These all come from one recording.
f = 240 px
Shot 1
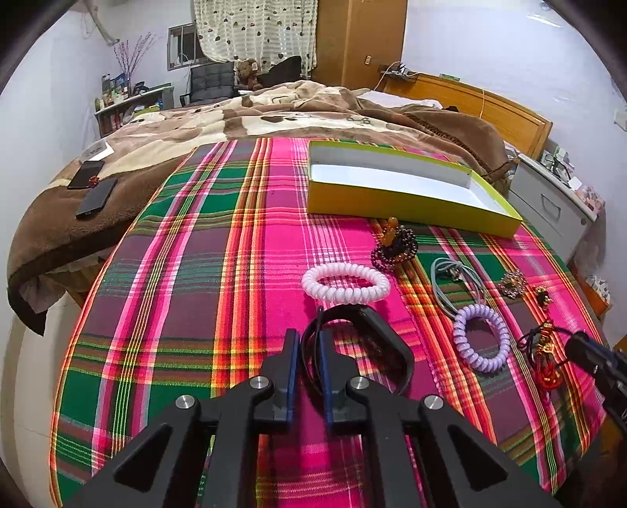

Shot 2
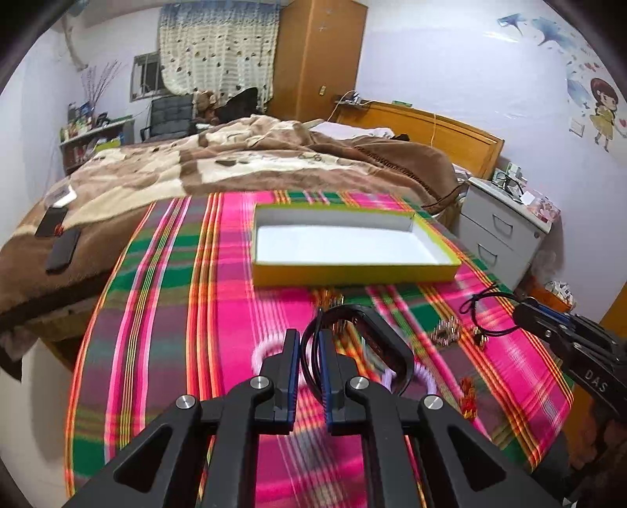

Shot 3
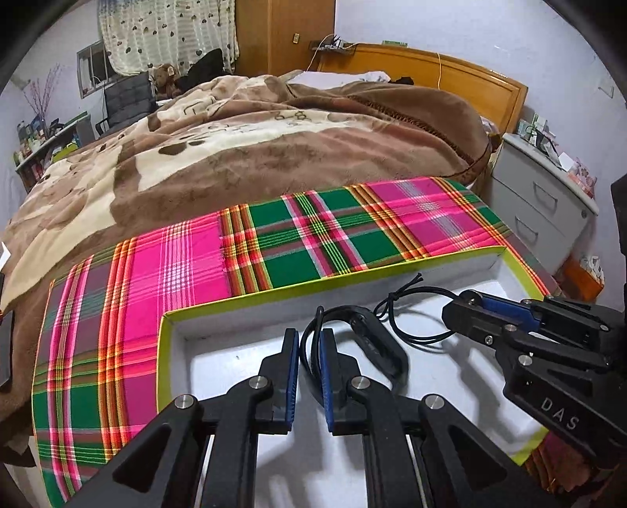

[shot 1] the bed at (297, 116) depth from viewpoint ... 30.2 in
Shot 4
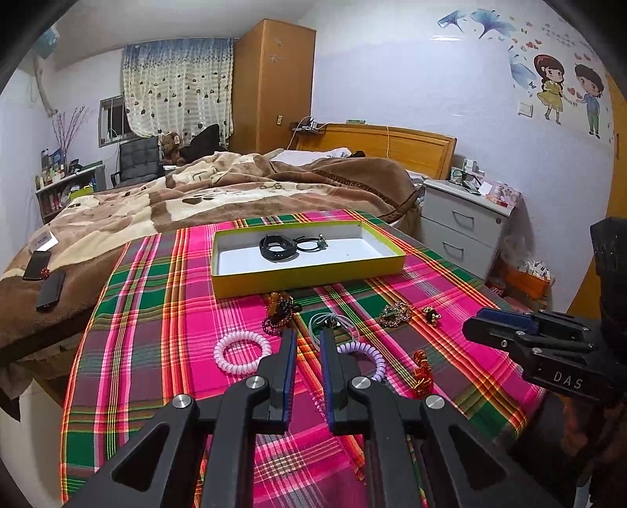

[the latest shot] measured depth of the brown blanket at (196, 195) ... 34.9 in
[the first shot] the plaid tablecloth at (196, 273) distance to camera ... 6.4 in
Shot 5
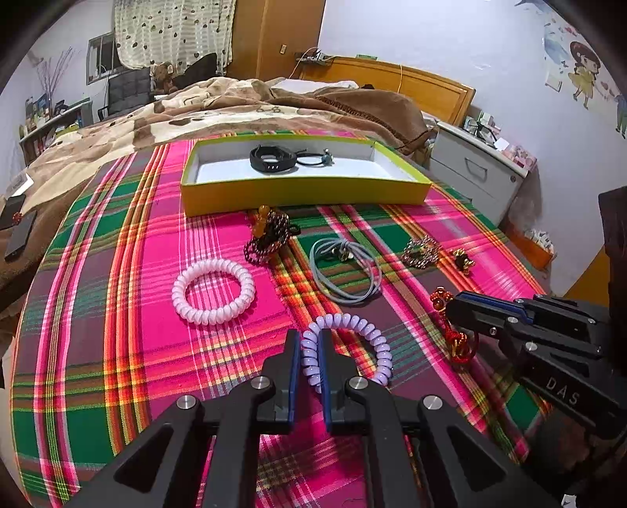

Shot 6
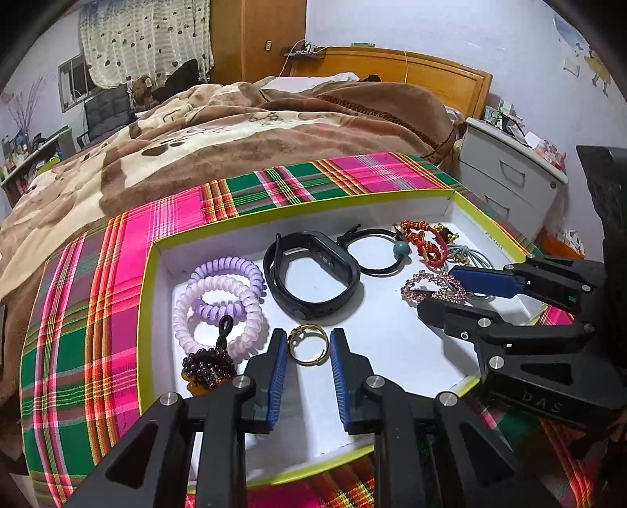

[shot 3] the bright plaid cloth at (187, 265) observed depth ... 7.4 in
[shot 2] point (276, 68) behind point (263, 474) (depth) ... 66.0 in
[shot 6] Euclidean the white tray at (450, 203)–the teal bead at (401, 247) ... 4.2 in
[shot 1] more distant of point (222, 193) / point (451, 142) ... Point (451, 142)
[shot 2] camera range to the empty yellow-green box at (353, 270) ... 10.3 in
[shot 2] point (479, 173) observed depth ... 38.9 in
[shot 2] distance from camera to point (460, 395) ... 6.9 in
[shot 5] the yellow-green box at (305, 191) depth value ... 8.6 in
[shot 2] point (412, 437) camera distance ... 2.4 in
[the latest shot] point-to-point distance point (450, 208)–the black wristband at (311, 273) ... 6.8 in
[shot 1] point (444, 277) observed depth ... 7.1 in
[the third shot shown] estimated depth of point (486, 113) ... 26.9 in
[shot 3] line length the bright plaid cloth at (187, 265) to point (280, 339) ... 4.2 in
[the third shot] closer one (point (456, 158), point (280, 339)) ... Point (280, 339)
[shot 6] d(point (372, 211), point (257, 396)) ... 6.5 in
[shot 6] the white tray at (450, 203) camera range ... 8.5 in
